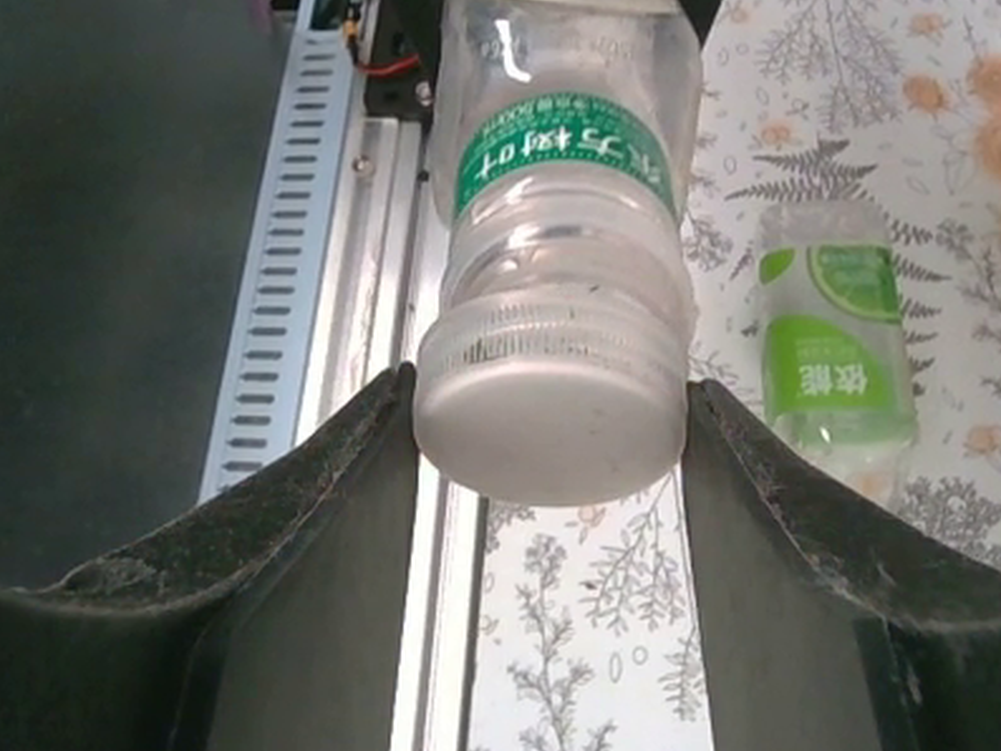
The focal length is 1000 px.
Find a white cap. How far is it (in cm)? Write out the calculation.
Location: (550, 394)
Edges: (417, 392), (684, 401)
Size in pixels = √((684 − 417)² + (401 − 392)²) = 267 px
True size ≈ 3.7 cm
Distance = focal length × true size / size in pixels = 1000 × 3.7 / 267 = 13.9 cm
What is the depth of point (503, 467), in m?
0.141
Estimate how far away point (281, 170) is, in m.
0.525
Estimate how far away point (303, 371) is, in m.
0.475
